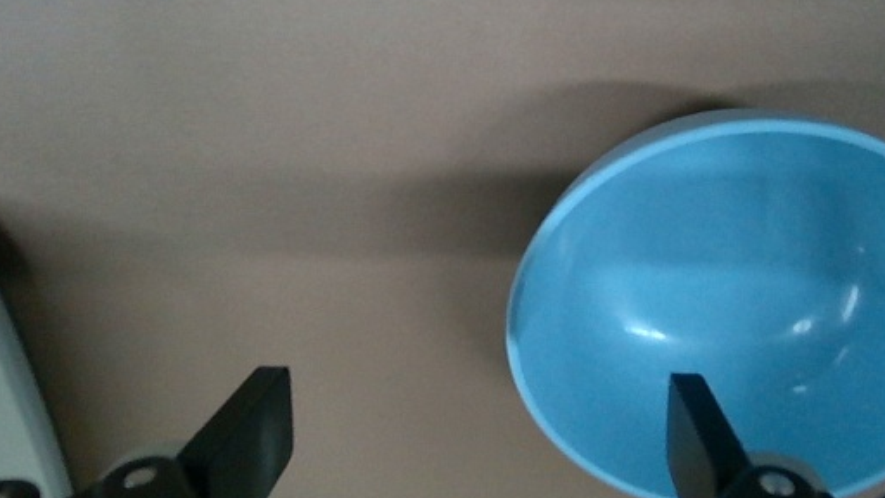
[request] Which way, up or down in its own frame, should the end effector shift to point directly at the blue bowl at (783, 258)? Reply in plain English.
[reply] For pointing at the blue bowl at (783, 258), the required vertical shift in gripper coordinates is up.
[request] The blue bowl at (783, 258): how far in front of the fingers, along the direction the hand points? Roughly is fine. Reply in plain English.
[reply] The approach depth from the fingertips to the blue bowl at (783, 258) is about 7 cm.
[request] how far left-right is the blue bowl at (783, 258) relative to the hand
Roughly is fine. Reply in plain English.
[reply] The arm's lateral step to align the jaws with the blue bowl at (783, 258) is 10 cm right.
